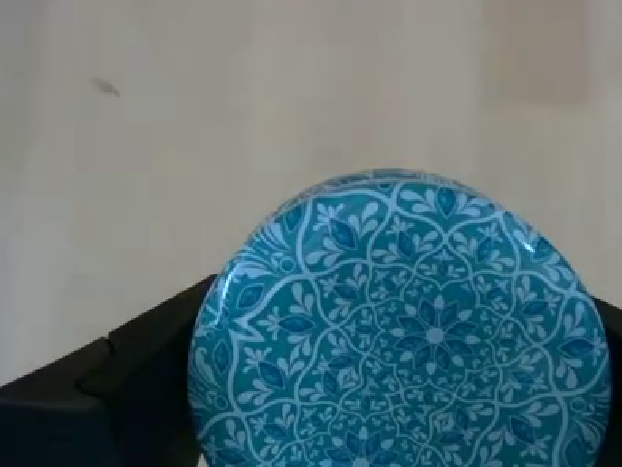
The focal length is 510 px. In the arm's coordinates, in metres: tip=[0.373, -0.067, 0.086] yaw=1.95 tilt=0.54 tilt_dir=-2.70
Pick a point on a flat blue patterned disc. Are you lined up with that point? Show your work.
Flat blue patterned disc: at (399, 334)
Going straight down, the gripper lands at: (379, 299)
Error right in the image ≈ 0.001 m
Error up in the image ≈ -0.006 m
Image right, in the arm's axes = (cos(yaw), sin(yaw)) = (cos(1.95), sin(1.95)) = (-0.370, 0.929)
Image up, in the arm's axes = (-sin(yaw), cos(yaw)) = (-0.929, -0.370)
Move = error right × image right + error up × image up = 0.001 × (-0.370, 0.929) + (-0.006) × (-0.929, -0.370) = (0.005, 0.003) m
New position = tip + move = (0.373, -0.067) + (0.005, 0.003) = (0.378, -0.064) m
Length of the move = √(0.005² + 0.003²) = 0.006 m
Lined up (within 0.02 m)? 0.006 < 0.02, so yes
